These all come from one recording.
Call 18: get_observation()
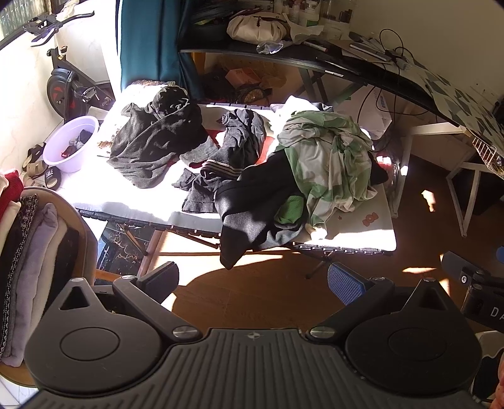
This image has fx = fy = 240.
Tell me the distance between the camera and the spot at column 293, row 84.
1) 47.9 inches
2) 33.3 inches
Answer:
1
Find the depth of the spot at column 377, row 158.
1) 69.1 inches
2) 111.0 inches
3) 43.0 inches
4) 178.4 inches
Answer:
3
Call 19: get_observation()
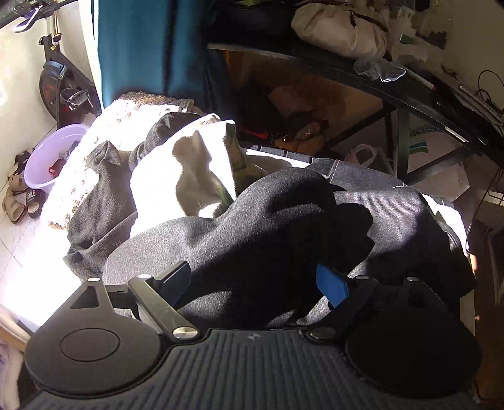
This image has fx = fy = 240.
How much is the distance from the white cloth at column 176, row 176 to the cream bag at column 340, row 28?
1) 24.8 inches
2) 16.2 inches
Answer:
2
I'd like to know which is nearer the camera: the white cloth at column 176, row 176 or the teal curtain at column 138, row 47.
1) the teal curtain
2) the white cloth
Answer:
2
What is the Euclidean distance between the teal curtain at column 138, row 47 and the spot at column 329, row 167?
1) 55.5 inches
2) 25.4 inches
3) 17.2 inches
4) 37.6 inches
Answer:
3
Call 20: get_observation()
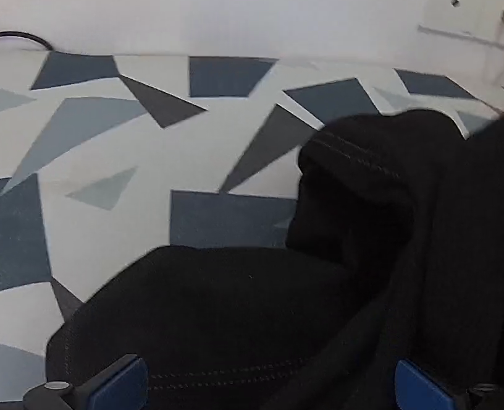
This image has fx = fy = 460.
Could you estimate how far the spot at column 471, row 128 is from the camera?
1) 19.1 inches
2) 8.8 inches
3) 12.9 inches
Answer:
1
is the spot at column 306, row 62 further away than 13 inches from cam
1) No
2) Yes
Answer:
2
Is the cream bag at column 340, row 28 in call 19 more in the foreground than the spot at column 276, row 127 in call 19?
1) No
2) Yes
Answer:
2
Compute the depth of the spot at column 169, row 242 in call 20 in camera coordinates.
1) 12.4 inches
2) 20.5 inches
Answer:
1
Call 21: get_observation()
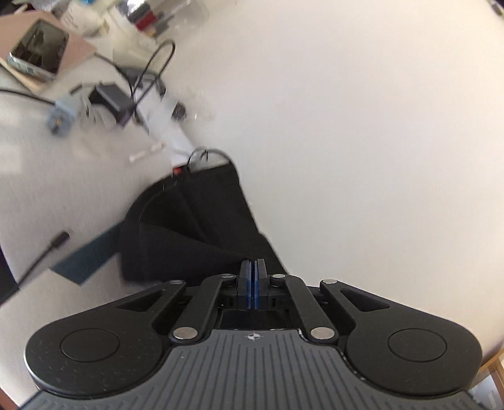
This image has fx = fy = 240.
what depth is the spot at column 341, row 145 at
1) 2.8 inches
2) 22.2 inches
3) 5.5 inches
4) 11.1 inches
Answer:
2
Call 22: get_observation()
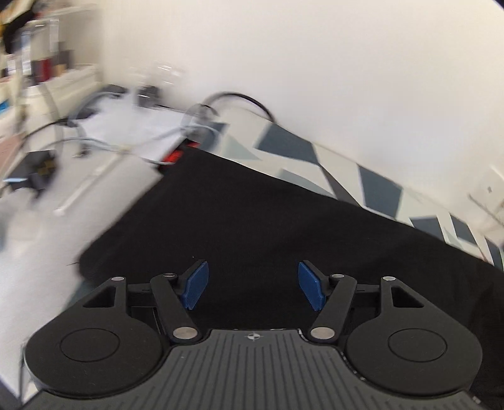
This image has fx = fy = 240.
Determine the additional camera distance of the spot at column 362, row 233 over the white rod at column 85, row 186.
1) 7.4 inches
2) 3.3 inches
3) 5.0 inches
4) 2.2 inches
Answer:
4
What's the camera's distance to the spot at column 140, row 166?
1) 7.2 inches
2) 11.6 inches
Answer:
2
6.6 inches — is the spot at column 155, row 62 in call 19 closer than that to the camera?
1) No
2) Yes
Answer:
1
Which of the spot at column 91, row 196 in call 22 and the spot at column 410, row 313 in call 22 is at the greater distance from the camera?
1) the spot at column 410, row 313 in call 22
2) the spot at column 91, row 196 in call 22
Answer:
2
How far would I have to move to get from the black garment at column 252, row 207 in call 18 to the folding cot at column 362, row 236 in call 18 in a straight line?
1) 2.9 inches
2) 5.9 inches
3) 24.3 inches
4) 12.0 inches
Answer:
4
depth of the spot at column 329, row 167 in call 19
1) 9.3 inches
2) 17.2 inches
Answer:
2
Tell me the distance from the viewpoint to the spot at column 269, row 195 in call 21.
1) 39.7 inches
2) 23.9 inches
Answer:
2
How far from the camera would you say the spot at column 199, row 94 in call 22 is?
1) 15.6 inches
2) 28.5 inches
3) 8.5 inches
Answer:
1
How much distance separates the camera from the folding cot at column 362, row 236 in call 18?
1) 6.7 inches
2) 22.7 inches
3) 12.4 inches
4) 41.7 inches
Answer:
2
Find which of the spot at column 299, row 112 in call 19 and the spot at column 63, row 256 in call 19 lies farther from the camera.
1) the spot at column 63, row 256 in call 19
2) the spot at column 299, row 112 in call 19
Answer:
2
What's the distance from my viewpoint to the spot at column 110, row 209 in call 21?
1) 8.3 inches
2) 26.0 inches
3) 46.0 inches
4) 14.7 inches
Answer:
1
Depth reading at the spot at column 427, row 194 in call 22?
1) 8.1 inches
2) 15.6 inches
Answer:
2
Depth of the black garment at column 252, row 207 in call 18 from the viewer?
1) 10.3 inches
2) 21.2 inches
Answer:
2
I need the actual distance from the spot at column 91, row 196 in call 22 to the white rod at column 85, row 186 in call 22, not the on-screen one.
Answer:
0.9 inches
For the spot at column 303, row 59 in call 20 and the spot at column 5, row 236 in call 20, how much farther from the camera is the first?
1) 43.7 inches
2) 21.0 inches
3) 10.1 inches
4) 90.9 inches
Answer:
3
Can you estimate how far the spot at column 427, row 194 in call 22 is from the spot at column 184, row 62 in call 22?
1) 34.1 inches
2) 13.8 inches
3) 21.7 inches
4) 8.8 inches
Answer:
3
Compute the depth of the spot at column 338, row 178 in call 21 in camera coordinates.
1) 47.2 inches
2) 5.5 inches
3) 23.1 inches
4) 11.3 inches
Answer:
3
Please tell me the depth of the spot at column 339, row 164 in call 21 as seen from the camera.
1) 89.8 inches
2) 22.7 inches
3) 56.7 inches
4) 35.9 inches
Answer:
2
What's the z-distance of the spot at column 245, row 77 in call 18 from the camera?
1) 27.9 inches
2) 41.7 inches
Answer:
2
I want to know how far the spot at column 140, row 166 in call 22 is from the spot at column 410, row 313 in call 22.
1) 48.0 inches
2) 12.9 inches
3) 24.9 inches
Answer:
2
